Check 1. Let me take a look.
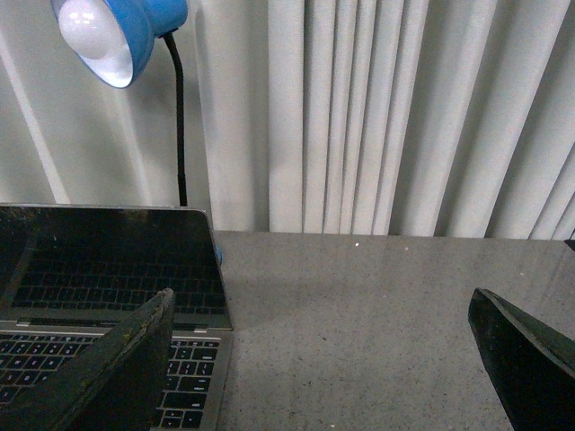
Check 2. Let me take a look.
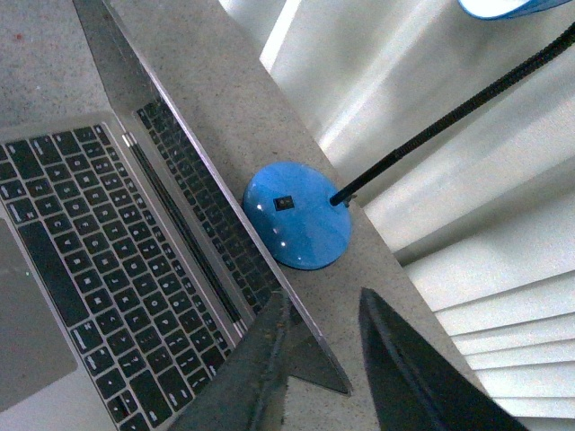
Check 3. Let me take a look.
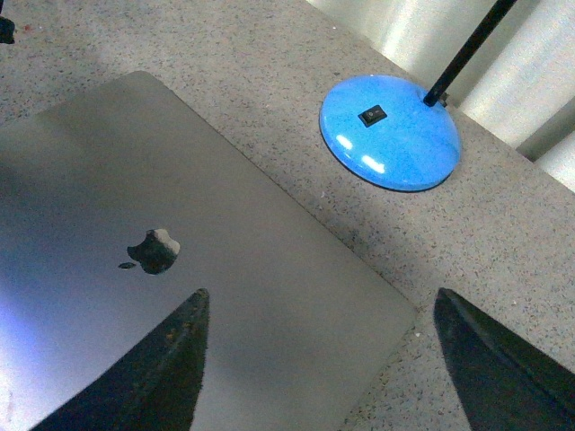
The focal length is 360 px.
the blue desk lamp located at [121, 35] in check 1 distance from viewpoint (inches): 13.9
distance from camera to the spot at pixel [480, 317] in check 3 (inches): 3.3
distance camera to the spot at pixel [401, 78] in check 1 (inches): 19.2
